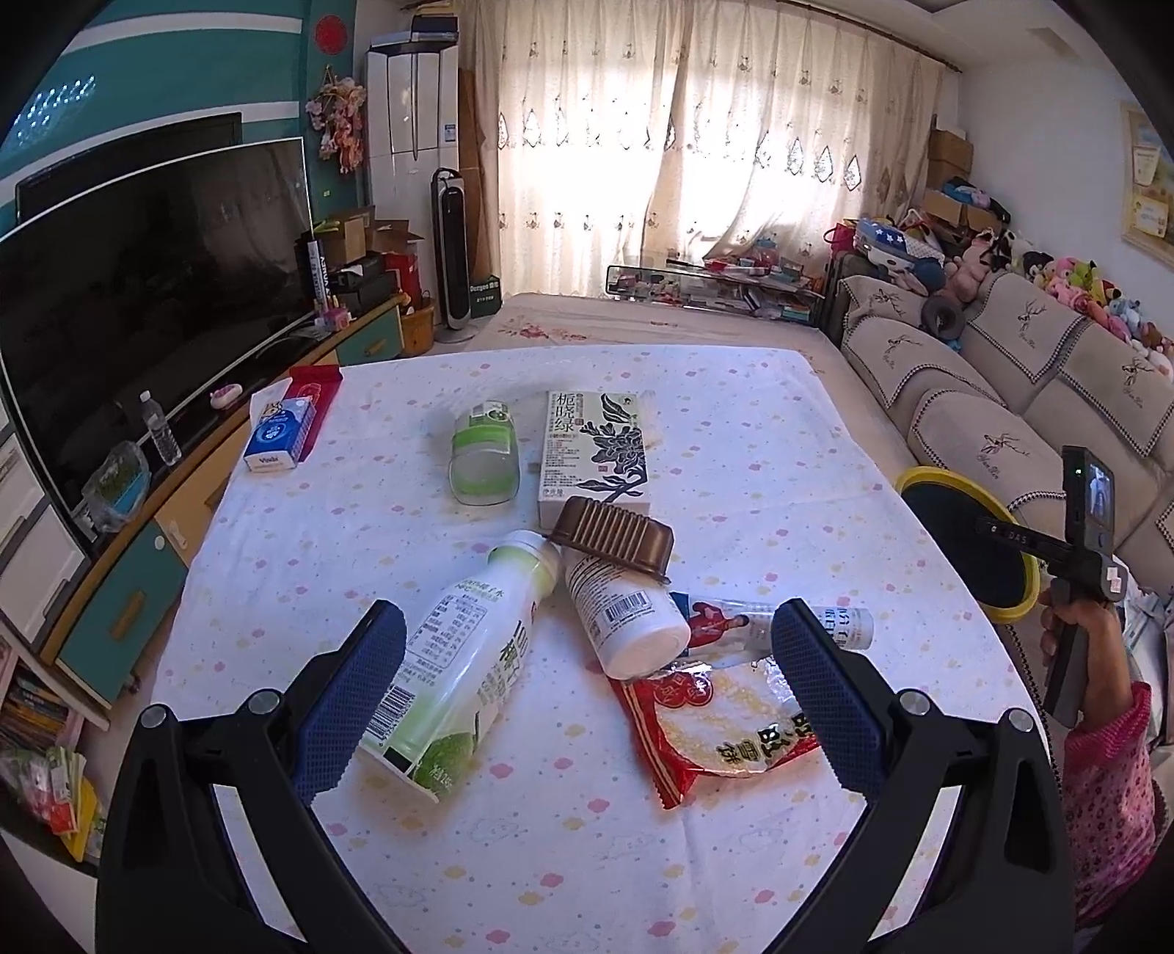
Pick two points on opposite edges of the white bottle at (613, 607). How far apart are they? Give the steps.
Physical span ≈ 4.4 cm
Edge pixels: (581, 622), (662, 586)
Apparent span = sqrt((662 - 581)^2 + (622 - 586)^2) = 89 px
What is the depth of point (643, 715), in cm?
19.2
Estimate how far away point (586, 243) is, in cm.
252.5
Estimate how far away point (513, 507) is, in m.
0.319
